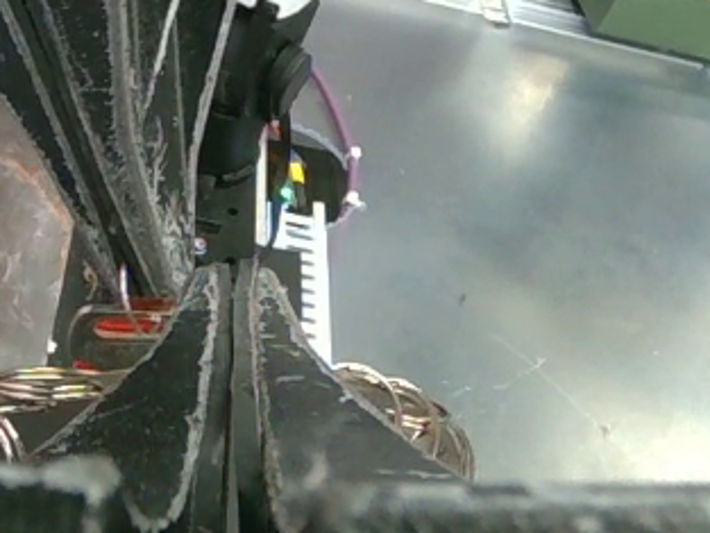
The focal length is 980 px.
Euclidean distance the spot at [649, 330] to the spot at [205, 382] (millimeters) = 614
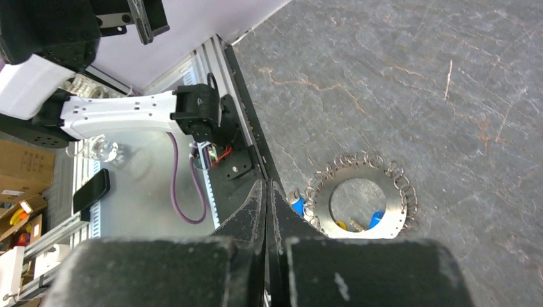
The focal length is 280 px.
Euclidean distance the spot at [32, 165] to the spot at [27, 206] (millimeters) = 389
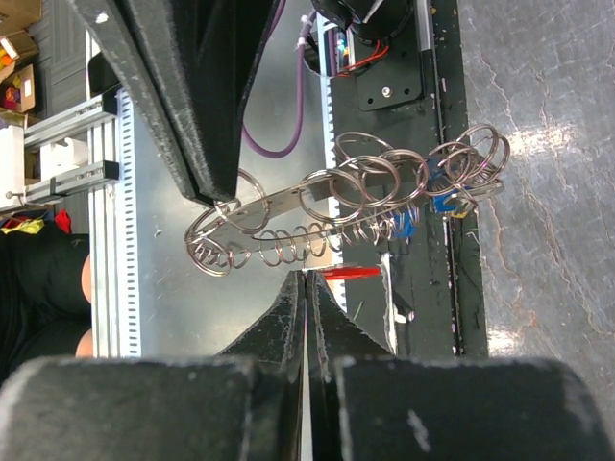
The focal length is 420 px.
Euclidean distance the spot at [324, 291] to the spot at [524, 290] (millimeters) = 313
